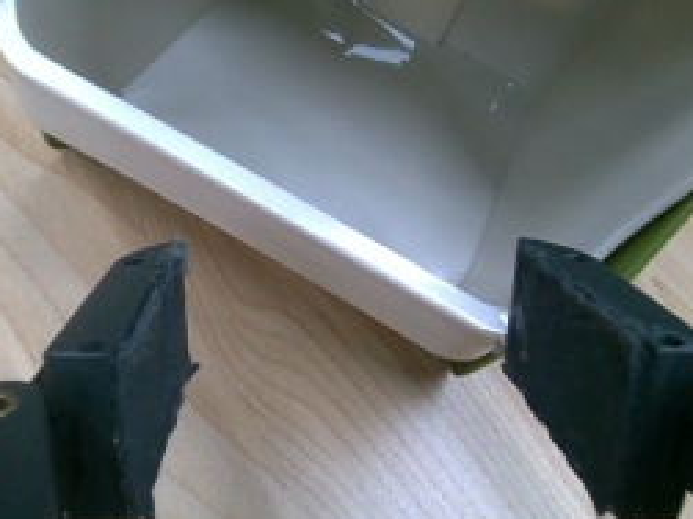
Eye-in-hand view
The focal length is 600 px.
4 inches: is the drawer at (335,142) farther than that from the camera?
Yes.
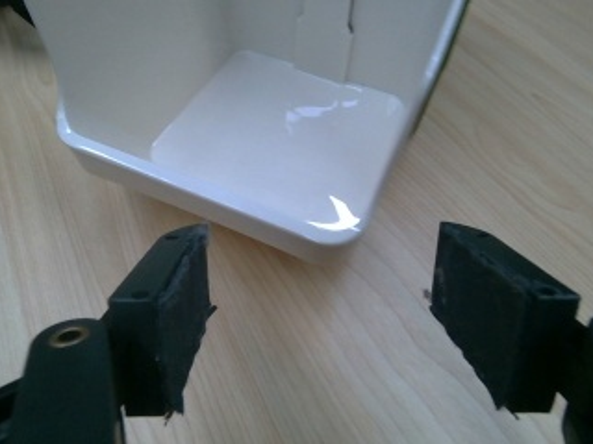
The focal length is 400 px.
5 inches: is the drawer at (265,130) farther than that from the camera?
Yes.
